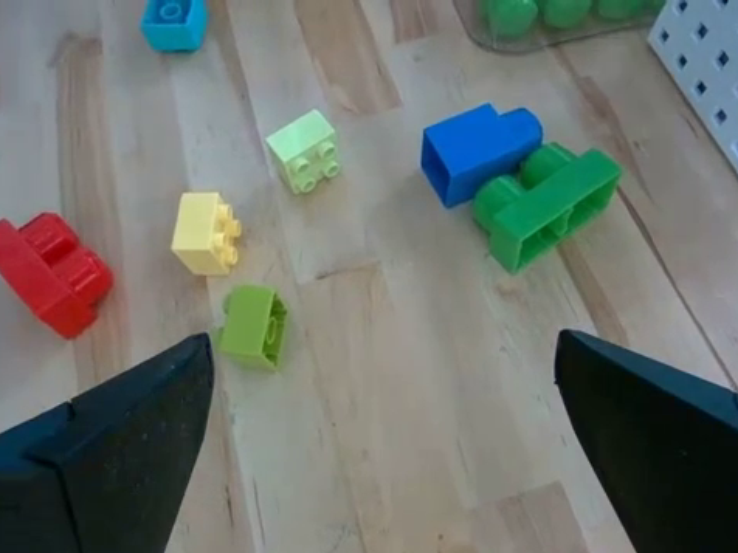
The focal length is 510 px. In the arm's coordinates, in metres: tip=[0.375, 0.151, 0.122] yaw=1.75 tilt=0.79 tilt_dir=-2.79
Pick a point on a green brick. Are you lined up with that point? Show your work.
Green brick: at (253, 332)
Where the gripper would land if lowered straight down: (422, 434)
Error right in the picture ≈ -0.070 m
Error up in the picture ≈ 0.039 m
Picture right, in the arm's axes = (cos(yaw), sin(yaw)) = (cos(1.75), sin(1.75)) = (-0.178, 0.984)
Picture up, in the arm's axes = (-sin(yaw), cos(yaw)) = (-0.984, -0.178)
Move = error right * picture right + error up * picture up = -0.070 * (-0.178, 0.984) + 0.039 * (-0.984, -0.178) = (-0.026, -0.076) m
New position = tip + move = (0.375, 0.151) + (-0.026, -0.076) = (0.349, 0.075) m
Length of the move = sqrt((-0.026)^2 + (-0.076)^2) = 0.080 m
Lined up (within 0.02 m)? 0.080 >= 0.02, so no
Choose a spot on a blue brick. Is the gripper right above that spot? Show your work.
Blue brick: at (478, 144)
Where the gripper would land if lowered straight down: (422, 434)
Error right in the picture ≈ 0.035 m
Error up in the picture ≈ 0.133 m
Picture right, in the arm's axes = (cos(yaw), sin(yaw)) = (cos(1.75), sin(1.75)) = (-0.178, 0.984)
Picture up, in the arm's axes = (-sin(yaw), cos(yaw)) = (-0.984, -0.178)
Move = error right * picture right + error up * picture up = 0.035 * (-0.178, 0.984) + 0.133 * (-0.984, -0.178) = (-0.137, 0.011) m
New position = tip + move = (0.375, 0.151) + (-0.137, 0.011) = (0.238, 0.162) m
Length of the move = sqrt((-0.137)^2 + 0.011^2) = 0.137 m
Lined up (within 0.02 m)? 0.137 >= 0.02, so no
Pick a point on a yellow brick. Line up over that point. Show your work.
Yellow brick: at (208, 226)
Where the gripper would land if lowered straight down: (422, 434)
Error right in the picture ≈ -0.096 m
Error up in the picture ≈ 0.093 m
Picture right, in the arm's axes = (cos(yaw), sin(yaw)) = (cos(1.75), sin(1.75)) = (-0.178, 0.984)
Picture up, in the arm's axes = (-sin(yaw), cos(yaw)) = (-0.984, -0.178)
Move = error right * picture right + error up * picture up = -0.096 * (-0.178, 0.984) + 0.093 * (-0.984, -0.178) = (-0.074, -0.111) m
New position = tip + move = (0.375, 0.151) + (-0.074, -0.111) = (0.301, 0.040) m
Length of the move = sqrt((-0.074)^2 + (-0.111)^2) = 0.133 m
Lined up before the move (within 0.02 m)? 0.133 >= 0.02, so no
